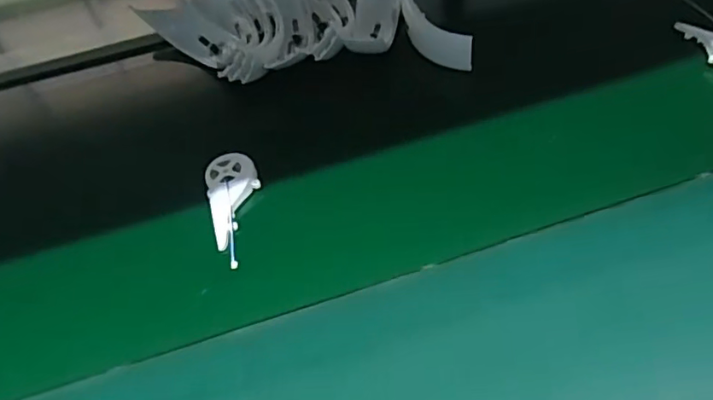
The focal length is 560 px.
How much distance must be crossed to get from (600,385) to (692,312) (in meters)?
0.088

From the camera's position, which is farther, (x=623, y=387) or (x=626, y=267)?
(x=626, y=267)

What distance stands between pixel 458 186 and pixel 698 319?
226 millimetres

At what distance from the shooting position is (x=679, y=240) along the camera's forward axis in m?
0.421

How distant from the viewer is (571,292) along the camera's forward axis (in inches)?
15.75

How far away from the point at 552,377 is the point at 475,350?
5.4cm

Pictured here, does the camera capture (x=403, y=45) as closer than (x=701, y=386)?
No

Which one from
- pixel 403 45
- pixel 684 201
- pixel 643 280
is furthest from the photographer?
pixel 403 45

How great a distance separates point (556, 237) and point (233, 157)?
0.955 feet

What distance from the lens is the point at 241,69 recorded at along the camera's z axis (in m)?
0.570

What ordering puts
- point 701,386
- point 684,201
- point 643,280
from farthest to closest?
point 684,201 → point 643,280 → point 701,386

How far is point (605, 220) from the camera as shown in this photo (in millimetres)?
443

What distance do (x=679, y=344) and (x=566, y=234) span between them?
112 mm

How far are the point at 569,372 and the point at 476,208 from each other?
0.646 ft

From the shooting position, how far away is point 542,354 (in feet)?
1.228

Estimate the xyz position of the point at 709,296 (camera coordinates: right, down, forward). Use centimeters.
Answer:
(24.8, 6.8, 38.3)

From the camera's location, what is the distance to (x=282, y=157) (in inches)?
27.25

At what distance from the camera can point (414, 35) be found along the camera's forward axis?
59.5 cm

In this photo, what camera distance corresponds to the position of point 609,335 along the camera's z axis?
37.7 cm

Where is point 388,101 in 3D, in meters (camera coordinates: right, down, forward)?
(0.037, -0.114, 0.654)

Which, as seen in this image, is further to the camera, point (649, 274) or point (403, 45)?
point (403, 45)

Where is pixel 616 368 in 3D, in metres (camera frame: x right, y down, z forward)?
(0.173, 0.112, 0.364)

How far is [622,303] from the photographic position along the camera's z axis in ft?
1.285
